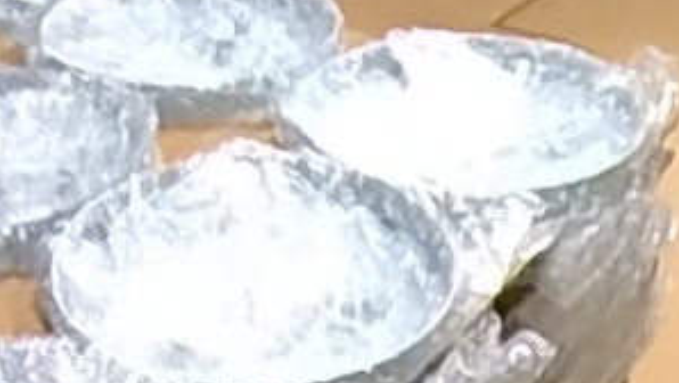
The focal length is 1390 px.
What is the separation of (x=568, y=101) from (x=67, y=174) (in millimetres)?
209

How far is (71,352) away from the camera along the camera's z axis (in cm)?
42.6

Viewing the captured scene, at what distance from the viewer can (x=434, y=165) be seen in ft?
1.793

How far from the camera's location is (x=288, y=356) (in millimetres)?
450

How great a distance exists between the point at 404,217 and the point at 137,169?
10.1 cm

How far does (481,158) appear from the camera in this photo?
553mm

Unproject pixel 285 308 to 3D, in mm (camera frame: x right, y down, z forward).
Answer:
(-18, 39, 467)

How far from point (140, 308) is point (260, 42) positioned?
0.215 m

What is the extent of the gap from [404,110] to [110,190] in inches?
5.49

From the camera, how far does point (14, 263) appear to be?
47.9 centimetres

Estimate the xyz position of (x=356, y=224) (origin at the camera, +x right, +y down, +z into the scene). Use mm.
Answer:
(6, 12, 503)

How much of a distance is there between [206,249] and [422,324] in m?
0.088

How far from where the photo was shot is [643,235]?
0.570m

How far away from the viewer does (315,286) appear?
1.568 feet

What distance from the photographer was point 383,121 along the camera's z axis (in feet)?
1.884

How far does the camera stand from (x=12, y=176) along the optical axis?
0.525 m

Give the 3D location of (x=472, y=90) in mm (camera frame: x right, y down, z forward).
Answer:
(56, -43, 599)
